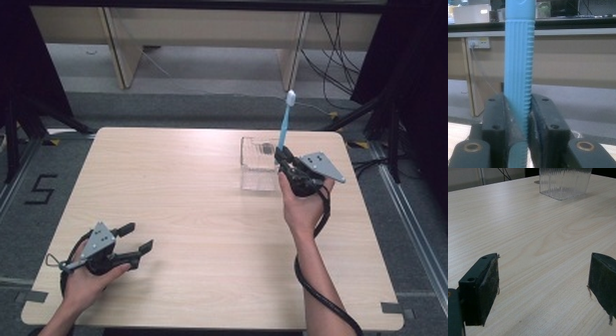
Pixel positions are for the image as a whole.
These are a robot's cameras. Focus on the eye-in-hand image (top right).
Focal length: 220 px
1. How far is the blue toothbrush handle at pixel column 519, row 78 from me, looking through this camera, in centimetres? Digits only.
8.0
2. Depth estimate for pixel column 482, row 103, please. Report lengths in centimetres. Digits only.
174.5
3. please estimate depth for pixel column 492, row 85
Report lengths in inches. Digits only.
65.3
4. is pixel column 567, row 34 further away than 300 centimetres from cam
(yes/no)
no
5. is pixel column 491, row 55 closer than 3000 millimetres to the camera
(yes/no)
yes
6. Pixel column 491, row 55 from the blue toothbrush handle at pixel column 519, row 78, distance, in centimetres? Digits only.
152.3
